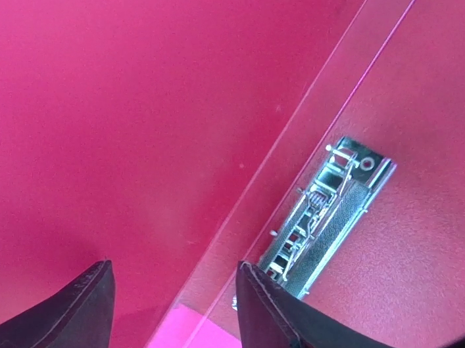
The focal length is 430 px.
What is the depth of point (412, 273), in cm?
19.9
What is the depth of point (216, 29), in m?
0.202
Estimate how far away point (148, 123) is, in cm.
21.8
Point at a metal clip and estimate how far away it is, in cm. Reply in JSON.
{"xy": [328, 218], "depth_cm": 20.4}
